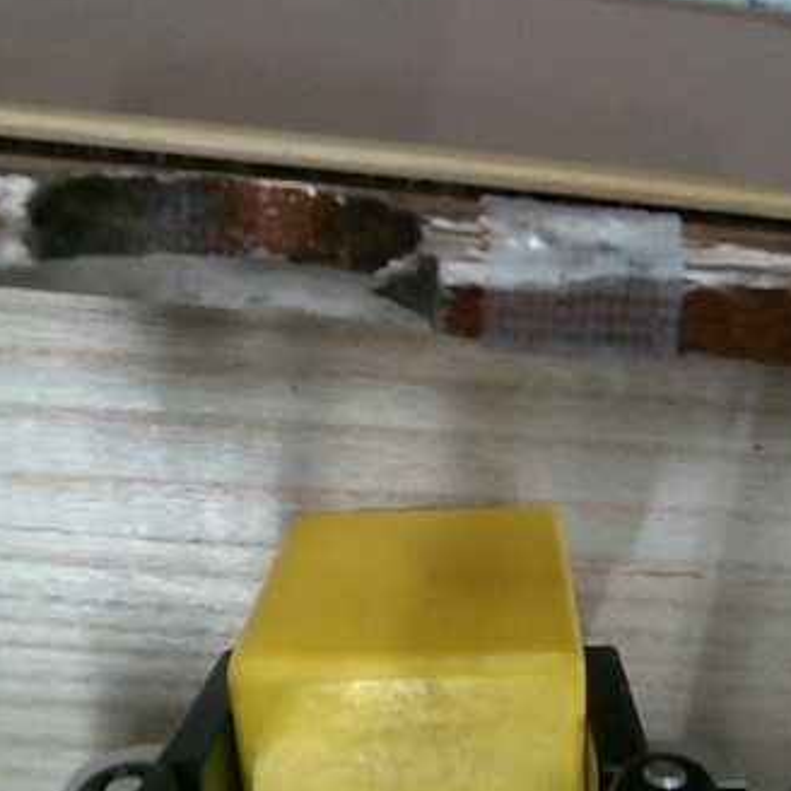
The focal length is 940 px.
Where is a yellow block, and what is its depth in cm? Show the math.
Pixel: (408, 686)
Endpoints: (238, 723), (585, 715)
Size in the image = √((585 - 238)² + (723 - 715)²) = 347 px
Physical size ≈ 4.6 cm
Distance = focal length · physical size / size in the image = 940 · 4.6 / 347 = 12.5 cm
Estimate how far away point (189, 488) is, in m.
0.168
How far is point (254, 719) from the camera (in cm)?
12.3
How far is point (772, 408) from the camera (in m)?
0.172
